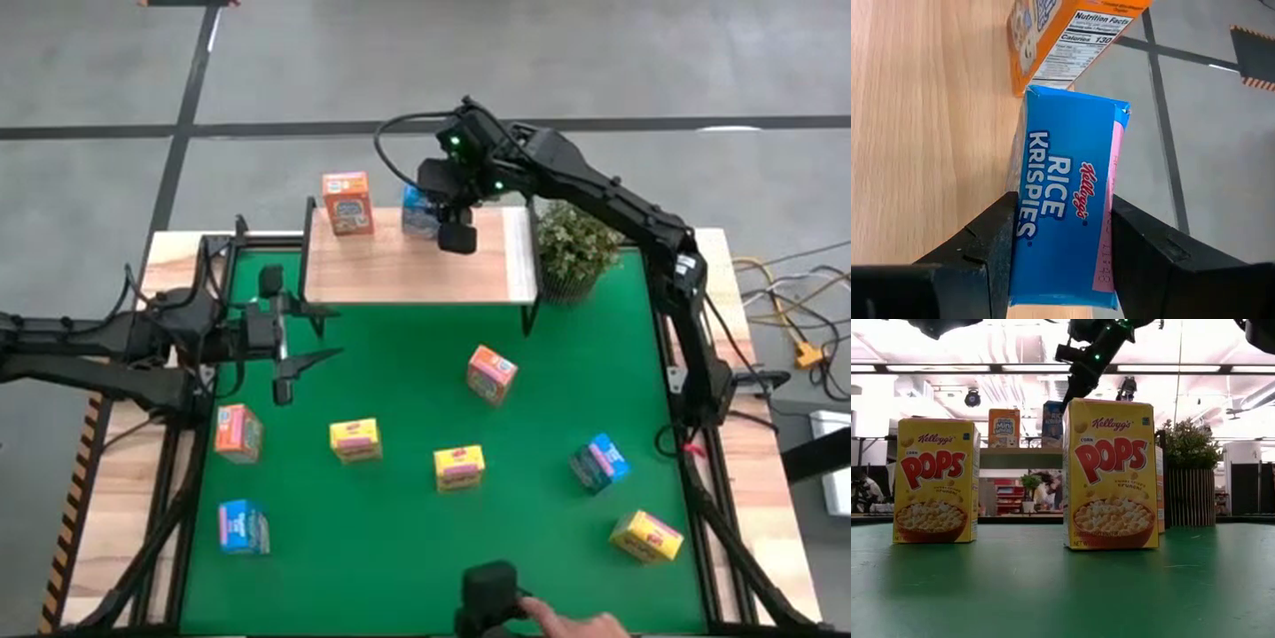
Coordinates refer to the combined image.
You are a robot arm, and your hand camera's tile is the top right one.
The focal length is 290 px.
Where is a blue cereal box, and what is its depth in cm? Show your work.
Pixel: (1065, 204)
Edges: (1018, 195), (1112, 200)
Size in the image = sqrt((1112 - 1018)^2 + (200 - 195)^2) = 94 px
Physical size ≈ 2.9 cm
Distance from the camera = focal length * physical size / size in the image = 290 * 2.9 / 94 = 8.9 cm
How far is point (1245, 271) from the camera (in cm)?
4.3
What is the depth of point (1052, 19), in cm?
16.8
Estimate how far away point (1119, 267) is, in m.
0.088
